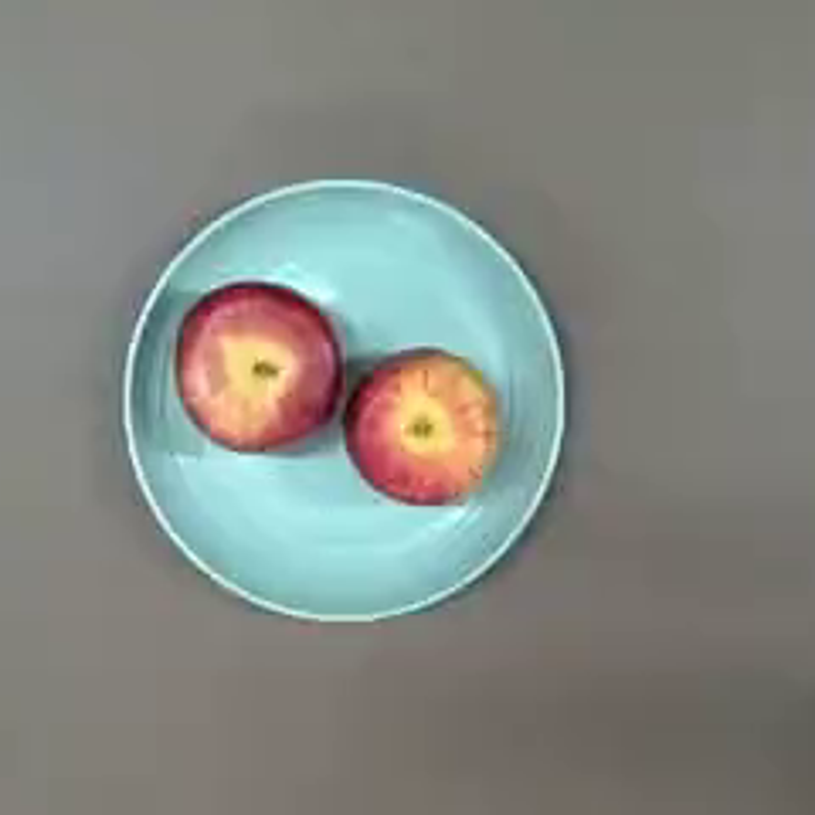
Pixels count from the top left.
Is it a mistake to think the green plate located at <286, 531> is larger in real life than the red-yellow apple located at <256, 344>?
no
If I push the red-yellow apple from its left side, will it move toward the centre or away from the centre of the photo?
toward the centre
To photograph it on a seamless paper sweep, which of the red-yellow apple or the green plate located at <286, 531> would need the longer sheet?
the green plate
